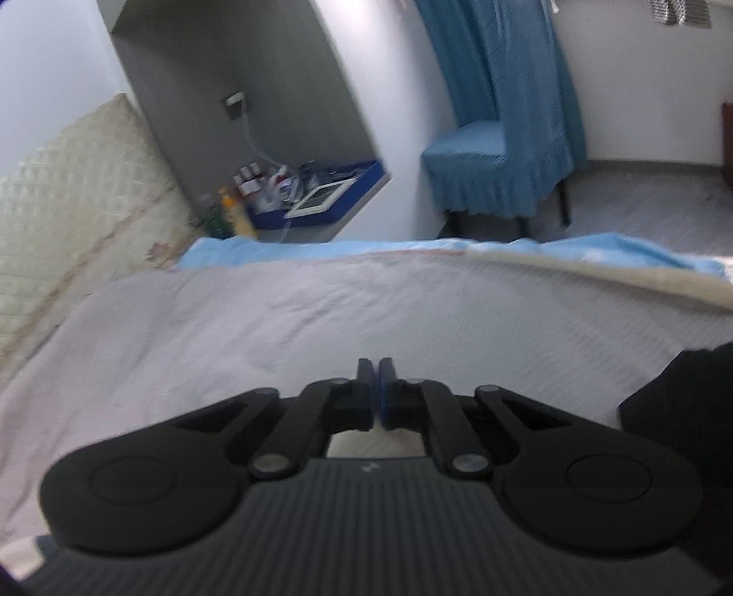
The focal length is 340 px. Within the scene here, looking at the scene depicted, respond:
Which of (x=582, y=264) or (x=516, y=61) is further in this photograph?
(x=516, y=61)

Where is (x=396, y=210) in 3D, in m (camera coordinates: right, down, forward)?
(0.076, -0.244, 1.092)

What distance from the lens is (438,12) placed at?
124.7cm

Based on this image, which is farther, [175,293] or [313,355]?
[175,293]

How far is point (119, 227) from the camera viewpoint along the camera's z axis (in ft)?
2.497

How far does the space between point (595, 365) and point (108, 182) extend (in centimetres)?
110.5

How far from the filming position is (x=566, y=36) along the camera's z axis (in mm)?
1029

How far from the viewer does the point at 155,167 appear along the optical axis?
836mm

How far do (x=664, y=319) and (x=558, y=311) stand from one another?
87 mm

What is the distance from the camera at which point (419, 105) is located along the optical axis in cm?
124.2

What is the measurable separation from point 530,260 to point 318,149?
100.2 centimetres

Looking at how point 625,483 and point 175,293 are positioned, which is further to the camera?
point 175,293

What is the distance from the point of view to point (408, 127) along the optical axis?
1169 mm

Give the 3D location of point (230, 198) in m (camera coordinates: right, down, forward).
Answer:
(-0.440, -0.268, 0.959)

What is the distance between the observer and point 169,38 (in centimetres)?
77.3

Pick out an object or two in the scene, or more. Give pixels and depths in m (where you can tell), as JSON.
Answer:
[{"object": "cream quilted headboard", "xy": [78, 197]}, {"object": "light blue cover", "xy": [321, 250]}, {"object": "blue shelf", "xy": [352, 197], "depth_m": 0.905}, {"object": "blue curtain", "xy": [495, 60], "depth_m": 0.771}, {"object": "pale grey bedsheet", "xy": [284, 321], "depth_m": 0.362}, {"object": "blue-covered chair", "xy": [495, 170], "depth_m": 1.028}]

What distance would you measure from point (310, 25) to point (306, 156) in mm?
477

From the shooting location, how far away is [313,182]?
3.422ft
